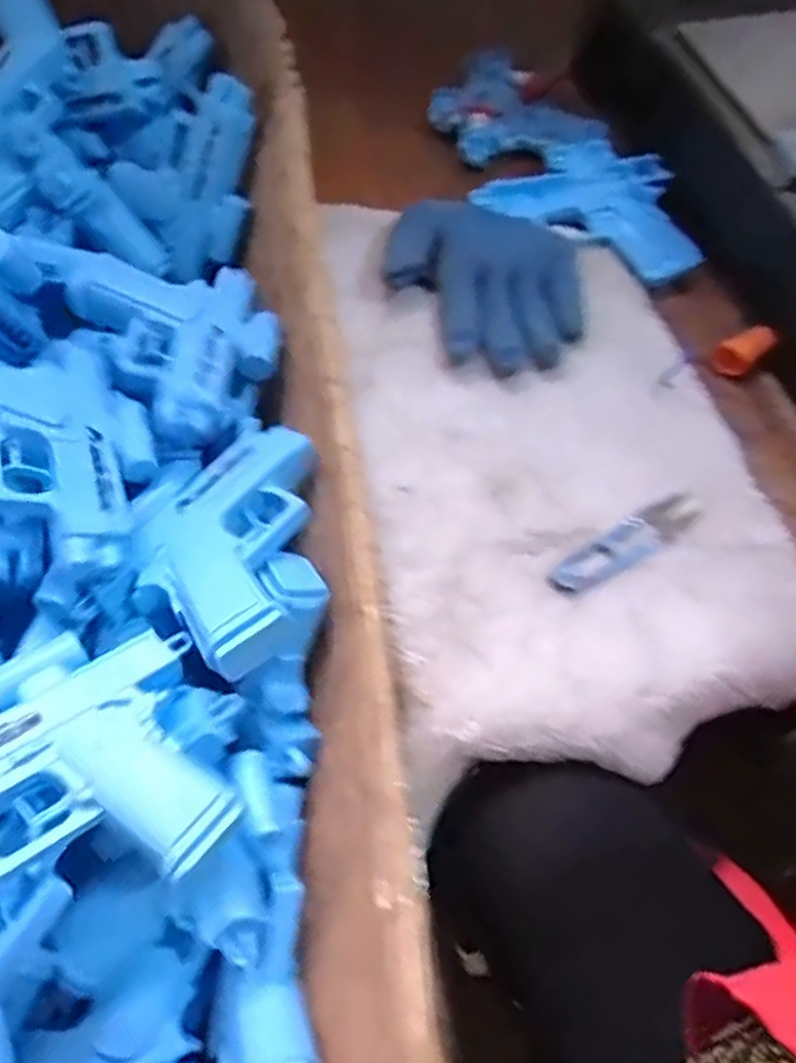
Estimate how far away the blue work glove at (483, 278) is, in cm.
50.0
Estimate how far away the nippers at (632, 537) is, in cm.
42.3
